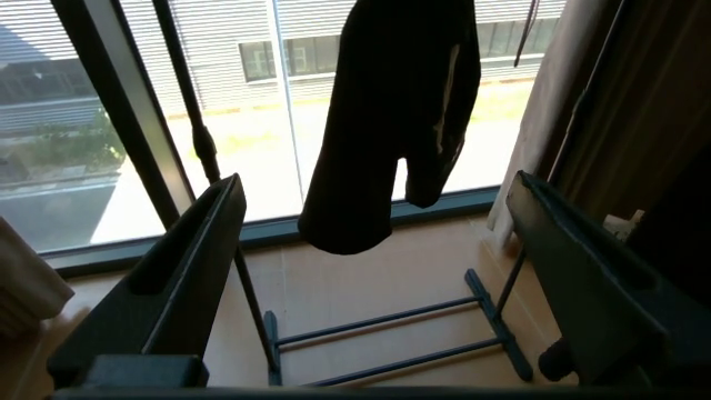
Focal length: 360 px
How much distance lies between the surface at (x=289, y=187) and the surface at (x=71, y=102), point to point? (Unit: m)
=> ~0.734 m
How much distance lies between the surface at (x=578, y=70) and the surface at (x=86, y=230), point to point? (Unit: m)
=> ~1.698 m
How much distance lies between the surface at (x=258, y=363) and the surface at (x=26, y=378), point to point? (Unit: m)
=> ~0.688 m
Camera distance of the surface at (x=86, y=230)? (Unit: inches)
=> Looks like 52.4 in.
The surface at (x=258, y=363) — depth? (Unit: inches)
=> 44.0 in or so.
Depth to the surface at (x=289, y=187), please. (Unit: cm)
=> About 146.2 cm.
